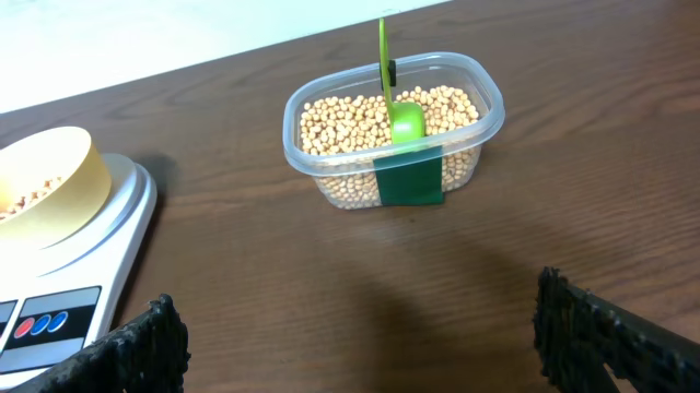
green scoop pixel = (404, 109)
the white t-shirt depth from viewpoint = not visible
